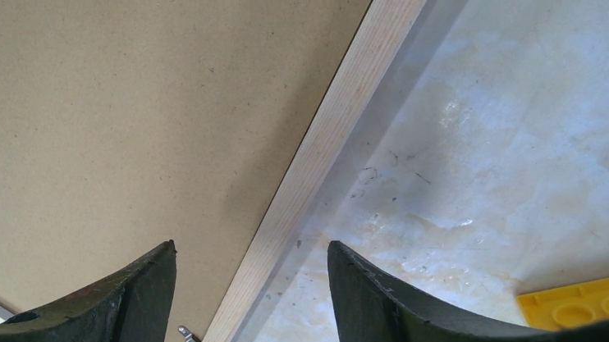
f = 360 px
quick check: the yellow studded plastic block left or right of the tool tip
right
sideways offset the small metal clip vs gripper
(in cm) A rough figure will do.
4 cm left
